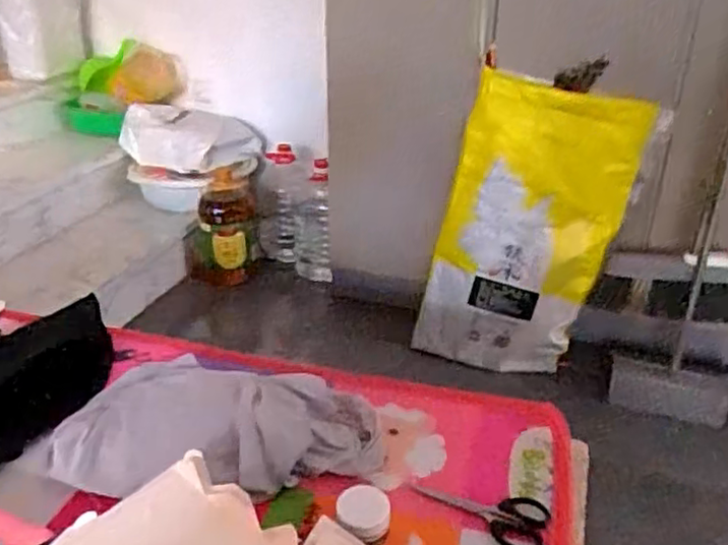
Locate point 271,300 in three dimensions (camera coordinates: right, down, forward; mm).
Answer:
(-252, 77, 1886)

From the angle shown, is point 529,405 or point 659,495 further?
point 659,495

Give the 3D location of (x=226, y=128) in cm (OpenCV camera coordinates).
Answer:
(-37.0, -38.6, 184.8)

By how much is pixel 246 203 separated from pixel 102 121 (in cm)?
50.3

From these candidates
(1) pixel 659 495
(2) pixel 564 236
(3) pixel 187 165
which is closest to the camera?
(1) pixel 659 495

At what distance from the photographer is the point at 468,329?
1.509 m

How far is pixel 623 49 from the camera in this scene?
1.391 meters

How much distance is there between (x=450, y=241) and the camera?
1.474 metres

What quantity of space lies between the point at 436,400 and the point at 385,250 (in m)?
1.163

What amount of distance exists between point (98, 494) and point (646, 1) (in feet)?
4.309

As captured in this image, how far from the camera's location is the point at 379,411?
814 millimetres

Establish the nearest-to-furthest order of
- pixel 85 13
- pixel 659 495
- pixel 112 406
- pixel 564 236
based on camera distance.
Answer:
1. pixel 112 406
2. pixel 659 495
3. pixel 564 236
4. pixel 85 13

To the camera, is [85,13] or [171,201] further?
[85,13]

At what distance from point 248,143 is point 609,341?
3.413 ft

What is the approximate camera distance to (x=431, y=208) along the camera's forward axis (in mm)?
1945

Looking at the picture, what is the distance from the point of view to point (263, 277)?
187.4cm

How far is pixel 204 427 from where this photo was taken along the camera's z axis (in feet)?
2.538

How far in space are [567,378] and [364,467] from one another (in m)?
0.806

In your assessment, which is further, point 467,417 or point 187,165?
point 187,165

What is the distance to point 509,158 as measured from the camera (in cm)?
140.4

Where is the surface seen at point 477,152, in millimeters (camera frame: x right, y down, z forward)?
(236, -251, 1435)

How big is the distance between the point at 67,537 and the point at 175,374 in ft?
0.814

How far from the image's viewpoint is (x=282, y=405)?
0.800 m
